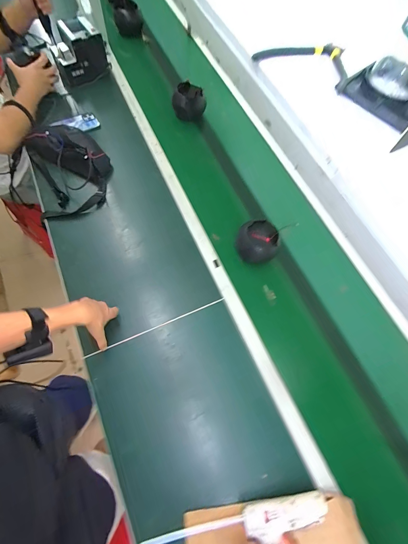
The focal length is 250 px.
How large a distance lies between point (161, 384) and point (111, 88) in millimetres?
1130

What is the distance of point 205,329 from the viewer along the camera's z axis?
0.685 metres

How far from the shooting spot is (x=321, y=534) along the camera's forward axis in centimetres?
54.3

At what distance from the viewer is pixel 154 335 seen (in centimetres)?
66.8

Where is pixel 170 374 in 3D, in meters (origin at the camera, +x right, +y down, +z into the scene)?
(-0.084, 0.260, 0.641)

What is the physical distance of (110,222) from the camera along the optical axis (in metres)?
0.823

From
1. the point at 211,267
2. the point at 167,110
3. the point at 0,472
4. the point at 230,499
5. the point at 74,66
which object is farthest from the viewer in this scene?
the point at 167,110

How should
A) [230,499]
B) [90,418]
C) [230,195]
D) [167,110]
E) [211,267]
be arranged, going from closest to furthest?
[230,499], [211,267], [90,418], [167,110], [230,195]

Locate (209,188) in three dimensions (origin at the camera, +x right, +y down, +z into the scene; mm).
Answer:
(36, -551, 1679)

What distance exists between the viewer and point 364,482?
2.039ft

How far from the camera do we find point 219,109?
1.341 m

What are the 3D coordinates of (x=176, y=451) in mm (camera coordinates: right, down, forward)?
(-62, 409, 577)

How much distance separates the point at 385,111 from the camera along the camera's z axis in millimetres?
315

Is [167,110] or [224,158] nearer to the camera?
[167,110]

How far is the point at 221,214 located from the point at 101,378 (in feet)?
4.333

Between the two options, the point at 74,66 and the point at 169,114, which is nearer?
the point at 74,66

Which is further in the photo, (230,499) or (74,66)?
(74,66)

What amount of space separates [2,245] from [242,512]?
166.1 cm

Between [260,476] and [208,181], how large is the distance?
1509 millimetres

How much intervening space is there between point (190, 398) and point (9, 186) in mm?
1065

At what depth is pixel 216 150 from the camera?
1494 millimetres

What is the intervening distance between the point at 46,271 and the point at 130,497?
4.420 ft

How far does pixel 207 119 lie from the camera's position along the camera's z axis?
54.39 inches
